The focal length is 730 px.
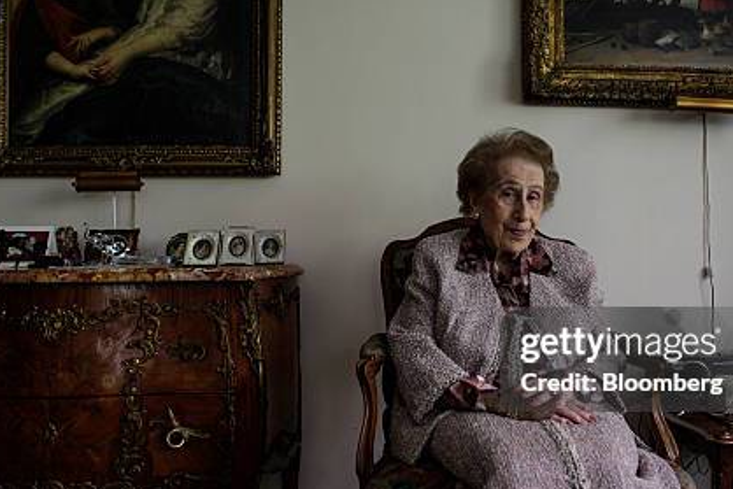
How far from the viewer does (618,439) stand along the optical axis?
163 centimetres

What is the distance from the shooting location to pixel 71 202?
2646 mm

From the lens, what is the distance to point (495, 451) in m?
1.57

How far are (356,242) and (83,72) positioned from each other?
3.69ft

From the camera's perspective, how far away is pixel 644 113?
263 cm

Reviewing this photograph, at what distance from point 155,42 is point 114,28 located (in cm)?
15

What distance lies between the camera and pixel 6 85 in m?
2.60

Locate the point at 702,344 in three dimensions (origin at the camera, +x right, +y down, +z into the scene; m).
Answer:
(1.09, 0.33, 2.33)

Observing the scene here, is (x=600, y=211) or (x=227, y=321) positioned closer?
(x=227, y=321)

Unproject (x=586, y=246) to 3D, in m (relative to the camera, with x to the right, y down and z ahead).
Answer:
(0.81, 0.01, 2.64)

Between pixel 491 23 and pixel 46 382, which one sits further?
pixel 491 23

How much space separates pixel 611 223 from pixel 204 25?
5.32 ft

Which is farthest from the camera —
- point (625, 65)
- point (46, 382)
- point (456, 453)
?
point (625, 65)

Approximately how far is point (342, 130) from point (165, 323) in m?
0.97

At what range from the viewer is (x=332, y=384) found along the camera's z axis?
265 centimetres

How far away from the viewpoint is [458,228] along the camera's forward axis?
221 centimetres

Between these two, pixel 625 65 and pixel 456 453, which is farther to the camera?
pixel 625 65

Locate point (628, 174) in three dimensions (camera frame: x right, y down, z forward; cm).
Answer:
(96, -26, 262)

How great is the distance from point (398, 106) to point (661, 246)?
42.9 inches

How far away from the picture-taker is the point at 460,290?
1.92 m

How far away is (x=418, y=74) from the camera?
2.63 meters

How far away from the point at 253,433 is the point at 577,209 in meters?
1.39

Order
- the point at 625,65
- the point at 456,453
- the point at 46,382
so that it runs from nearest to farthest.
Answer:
1. the point at 456,453
2. the point at 46,382
3. the point at 625,65
